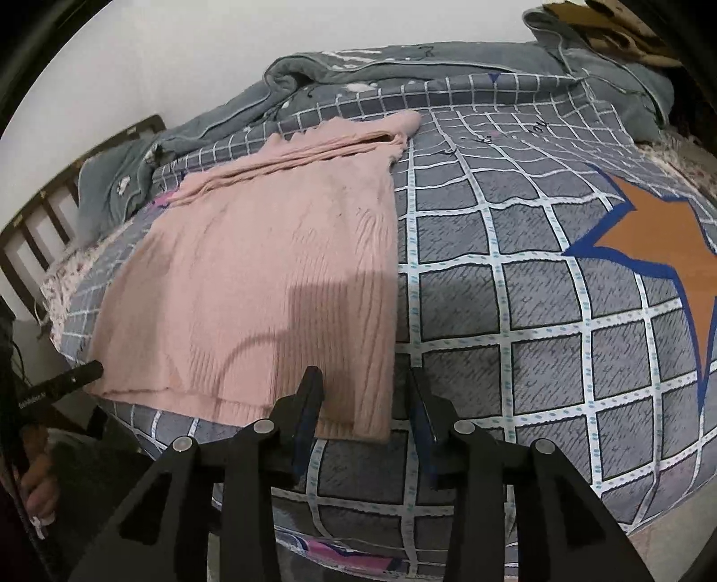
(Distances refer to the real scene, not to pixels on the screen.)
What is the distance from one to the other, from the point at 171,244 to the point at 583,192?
0.330 m

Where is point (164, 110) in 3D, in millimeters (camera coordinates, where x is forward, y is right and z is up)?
(806, -953, 932)

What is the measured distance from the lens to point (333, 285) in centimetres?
12.9

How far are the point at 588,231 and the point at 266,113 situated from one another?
0.641m

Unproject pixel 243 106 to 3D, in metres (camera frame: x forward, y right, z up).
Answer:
(0.493, -0.290, 0.481)

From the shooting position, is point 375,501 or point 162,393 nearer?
point 375,501

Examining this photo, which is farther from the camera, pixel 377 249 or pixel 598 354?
pixel 377 249

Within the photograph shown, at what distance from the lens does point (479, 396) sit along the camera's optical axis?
0.092m

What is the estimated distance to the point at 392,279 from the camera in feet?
0.402

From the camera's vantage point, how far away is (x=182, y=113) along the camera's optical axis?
827mm

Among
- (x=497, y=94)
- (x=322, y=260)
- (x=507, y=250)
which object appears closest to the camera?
(x=507, y=250)

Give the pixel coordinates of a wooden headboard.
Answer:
[41, 233]

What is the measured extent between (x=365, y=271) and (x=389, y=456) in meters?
0.081

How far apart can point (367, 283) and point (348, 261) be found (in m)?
0.018

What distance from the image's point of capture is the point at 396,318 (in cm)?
11.5

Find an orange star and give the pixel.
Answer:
(663, 251)

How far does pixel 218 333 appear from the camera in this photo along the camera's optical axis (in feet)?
0.464

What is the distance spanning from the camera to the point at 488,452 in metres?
0.060

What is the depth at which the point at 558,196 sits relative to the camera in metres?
0.121
